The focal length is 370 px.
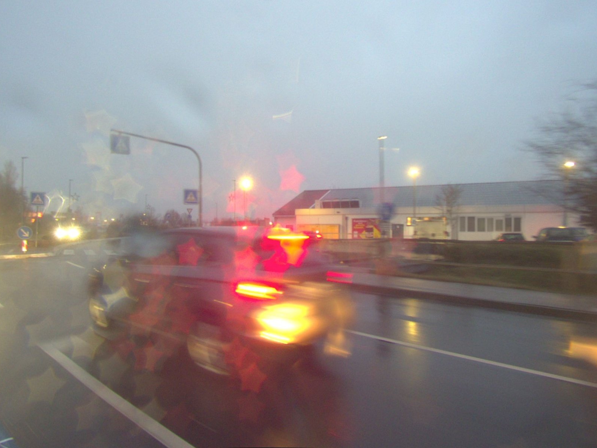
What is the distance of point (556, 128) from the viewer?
45.0ft

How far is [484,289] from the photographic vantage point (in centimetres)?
972

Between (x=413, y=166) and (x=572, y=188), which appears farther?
(x=572, y=188)

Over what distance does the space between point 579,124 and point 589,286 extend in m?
5.28

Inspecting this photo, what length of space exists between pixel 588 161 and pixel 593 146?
46.4 inches

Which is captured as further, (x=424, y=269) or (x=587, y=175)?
(x=424, y=269)

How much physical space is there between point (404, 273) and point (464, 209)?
107 ft

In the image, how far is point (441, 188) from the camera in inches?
1192

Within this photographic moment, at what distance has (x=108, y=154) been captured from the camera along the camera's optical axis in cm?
1699

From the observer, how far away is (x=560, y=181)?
48.7 feet

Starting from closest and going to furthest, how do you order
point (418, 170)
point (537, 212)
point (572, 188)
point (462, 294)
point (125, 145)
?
point (462, 294), point (418, 170), point (572, 188), point (125, 145), point (537, 212)

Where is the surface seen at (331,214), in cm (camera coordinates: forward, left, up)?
(4671, -410, 119)

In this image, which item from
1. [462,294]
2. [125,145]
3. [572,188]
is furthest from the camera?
[125,145]

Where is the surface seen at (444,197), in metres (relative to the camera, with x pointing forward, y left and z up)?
(30.64, -11.59, 2.07)

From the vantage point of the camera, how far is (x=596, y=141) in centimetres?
1425

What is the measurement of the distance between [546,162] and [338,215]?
33497 mm

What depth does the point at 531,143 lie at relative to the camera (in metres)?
13.9

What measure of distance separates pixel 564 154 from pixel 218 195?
15.4 m

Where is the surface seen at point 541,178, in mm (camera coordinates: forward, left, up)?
(15747, -9700, 1776)

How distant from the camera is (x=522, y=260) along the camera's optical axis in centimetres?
1525

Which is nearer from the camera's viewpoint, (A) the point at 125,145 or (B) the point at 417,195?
(B) the point at 417,195

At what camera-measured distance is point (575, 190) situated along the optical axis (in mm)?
14389

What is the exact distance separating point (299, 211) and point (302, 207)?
2.79 m
